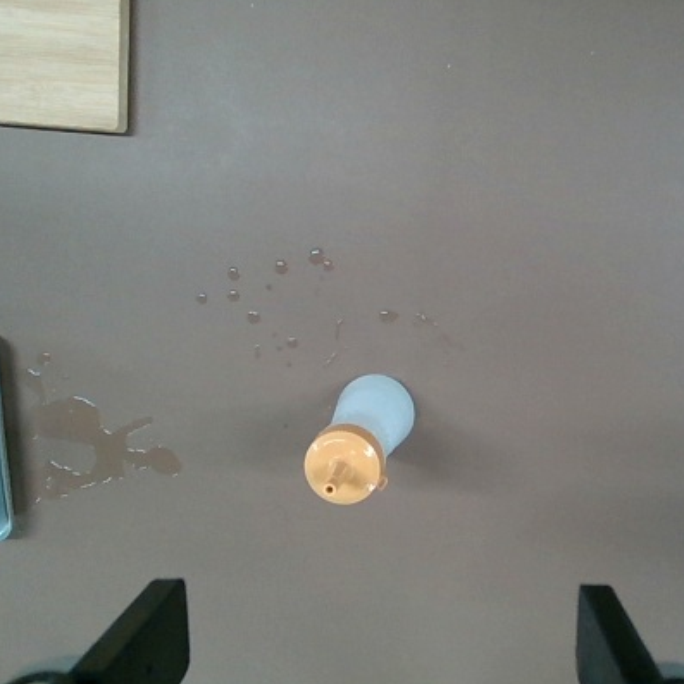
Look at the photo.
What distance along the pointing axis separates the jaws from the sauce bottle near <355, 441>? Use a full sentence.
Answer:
The fingertips would draw level with the sauce bottle near <355, 441> after a forward move of 28.7 centimetres.
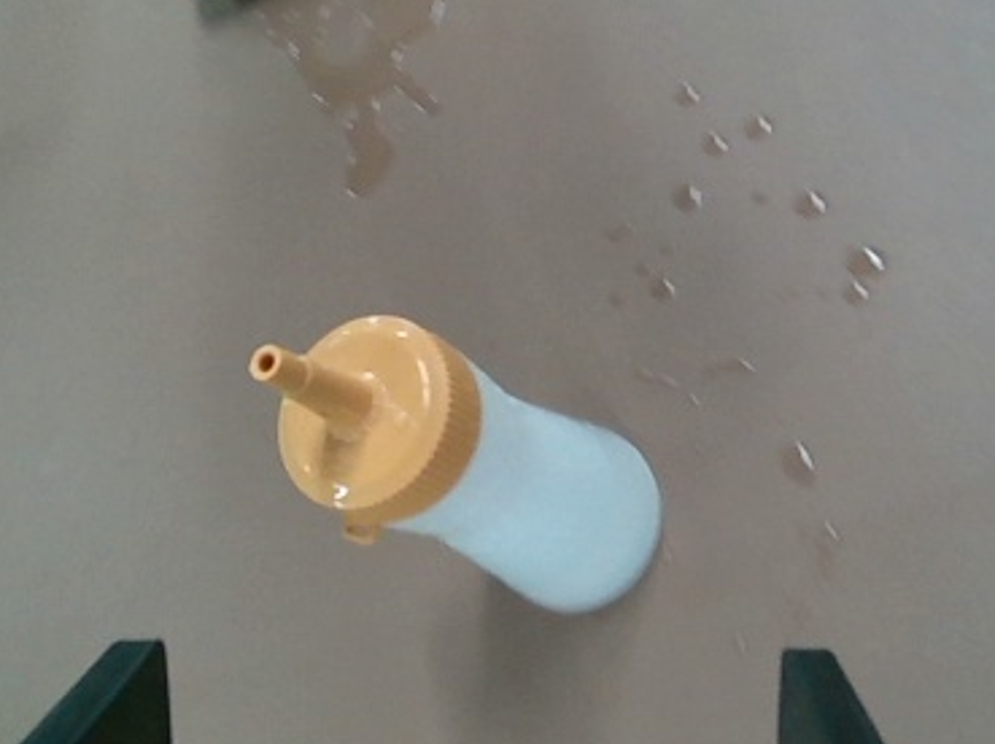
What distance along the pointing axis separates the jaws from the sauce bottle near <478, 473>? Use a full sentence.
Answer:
The fingertips would draw level with the sauce bottle near <478, 473> after a forward move of 11.7 centimetres.
